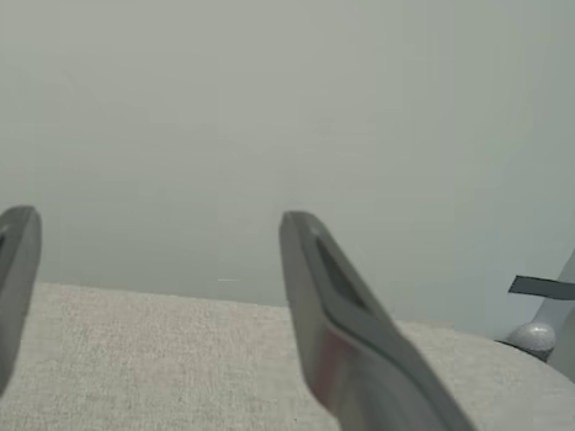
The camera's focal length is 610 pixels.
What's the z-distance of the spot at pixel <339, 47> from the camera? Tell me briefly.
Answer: Roughly 469 mm from the viewpoint.
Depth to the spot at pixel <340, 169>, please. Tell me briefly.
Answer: The depth is 529 mm.
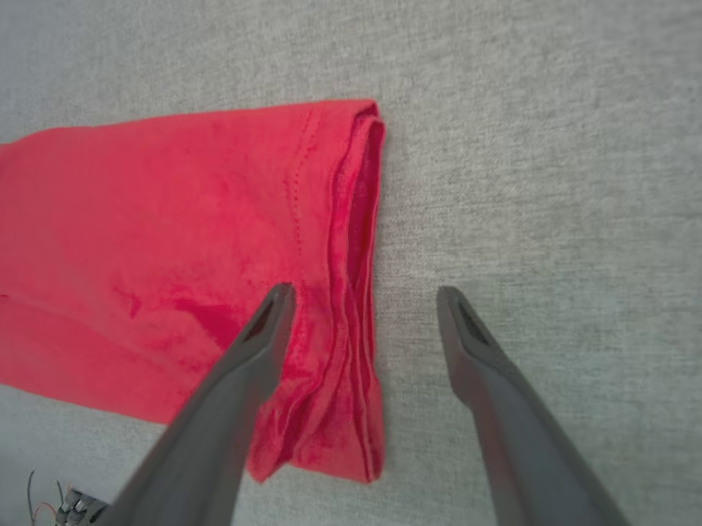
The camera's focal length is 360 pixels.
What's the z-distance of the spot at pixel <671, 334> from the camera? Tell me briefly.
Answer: Roughly 91 mm from the viewpoint.
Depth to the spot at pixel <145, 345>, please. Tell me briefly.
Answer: The depth is 154 mm.
